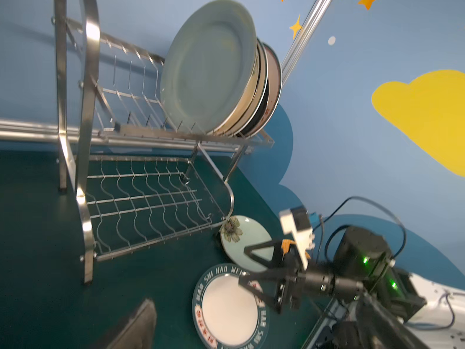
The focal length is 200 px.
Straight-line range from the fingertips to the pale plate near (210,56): 15 in.
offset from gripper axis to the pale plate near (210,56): 3 in left / 5 in up.
